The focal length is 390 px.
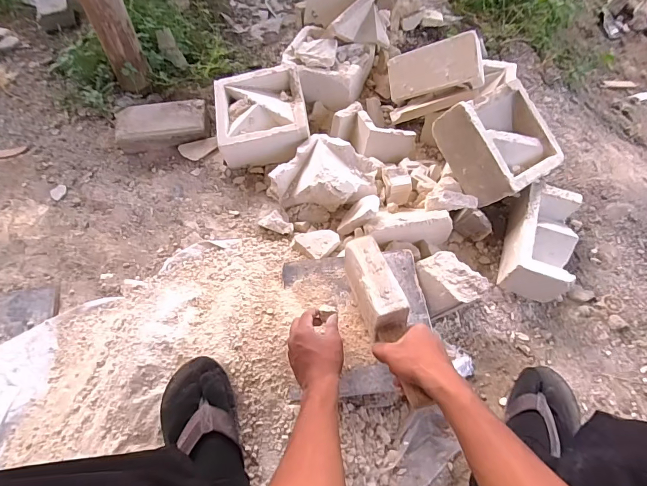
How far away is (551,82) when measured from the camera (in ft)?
3.44

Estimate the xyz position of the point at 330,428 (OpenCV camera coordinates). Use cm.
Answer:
(0.7, 20.8, 43.3)

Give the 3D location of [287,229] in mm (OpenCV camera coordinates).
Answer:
(-75, -29, 803)

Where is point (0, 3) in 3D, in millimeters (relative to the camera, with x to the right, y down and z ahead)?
(-1090, -806, 1277)

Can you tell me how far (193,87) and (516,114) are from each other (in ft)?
2.62

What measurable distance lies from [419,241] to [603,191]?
42.6 centimetres

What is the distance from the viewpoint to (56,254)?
80.8 centimetres

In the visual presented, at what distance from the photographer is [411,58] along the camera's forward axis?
904mm

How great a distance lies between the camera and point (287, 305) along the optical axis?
2.177 feet

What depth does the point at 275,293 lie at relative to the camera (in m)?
0.68

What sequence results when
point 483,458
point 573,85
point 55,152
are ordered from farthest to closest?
point 573,85, point 55,152, point 483,458

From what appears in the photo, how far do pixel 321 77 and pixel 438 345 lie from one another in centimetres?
68.6

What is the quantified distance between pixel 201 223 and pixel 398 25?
31.61 inches

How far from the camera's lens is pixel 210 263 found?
751 mm

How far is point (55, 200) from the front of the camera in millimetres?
882

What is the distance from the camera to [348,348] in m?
0.64

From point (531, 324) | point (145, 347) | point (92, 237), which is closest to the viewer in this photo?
point (145, 347)

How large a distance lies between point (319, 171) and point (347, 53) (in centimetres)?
38.7

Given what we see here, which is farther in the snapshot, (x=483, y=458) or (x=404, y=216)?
(x=404, y=216)

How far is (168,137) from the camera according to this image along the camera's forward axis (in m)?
0.92

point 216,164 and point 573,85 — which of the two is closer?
point 216,164

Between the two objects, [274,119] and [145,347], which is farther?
[274,119]

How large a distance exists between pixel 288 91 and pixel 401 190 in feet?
1.21
